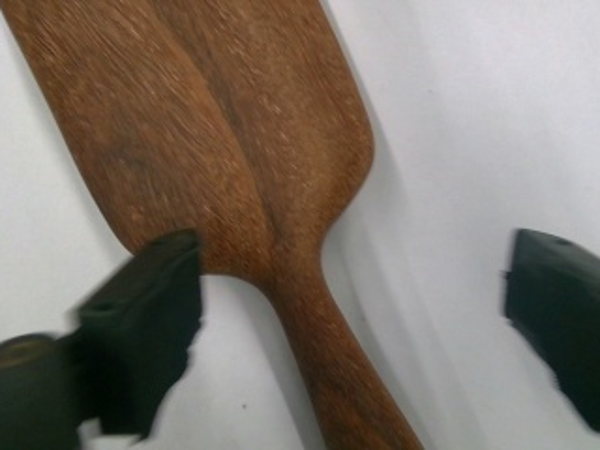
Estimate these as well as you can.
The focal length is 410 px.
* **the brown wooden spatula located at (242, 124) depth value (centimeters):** 11.0
